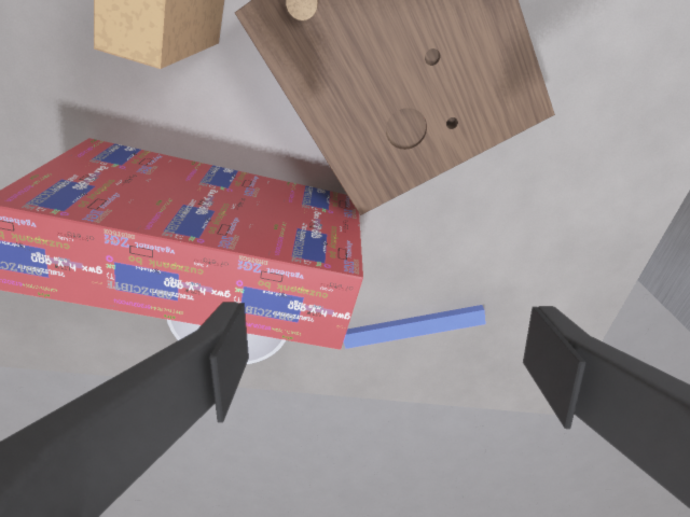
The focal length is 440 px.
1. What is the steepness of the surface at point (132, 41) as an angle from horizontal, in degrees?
0°
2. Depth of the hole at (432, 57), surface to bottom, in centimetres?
0.5 cm
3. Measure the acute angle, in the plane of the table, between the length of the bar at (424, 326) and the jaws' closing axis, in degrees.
13°
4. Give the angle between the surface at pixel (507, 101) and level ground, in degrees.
0°
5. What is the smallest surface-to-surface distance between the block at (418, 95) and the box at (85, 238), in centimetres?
0.6 cm
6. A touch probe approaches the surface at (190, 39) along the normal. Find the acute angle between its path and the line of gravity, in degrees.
90°
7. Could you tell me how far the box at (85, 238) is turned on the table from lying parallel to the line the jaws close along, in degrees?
13°
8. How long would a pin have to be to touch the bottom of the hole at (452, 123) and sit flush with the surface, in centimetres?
0.9 cm
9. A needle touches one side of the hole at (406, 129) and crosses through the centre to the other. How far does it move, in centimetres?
2.4 cm
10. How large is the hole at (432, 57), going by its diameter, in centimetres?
0.8 cm
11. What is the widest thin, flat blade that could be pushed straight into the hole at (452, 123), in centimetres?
0.7 cm
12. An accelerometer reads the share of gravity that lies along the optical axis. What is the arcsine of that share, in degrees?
58°
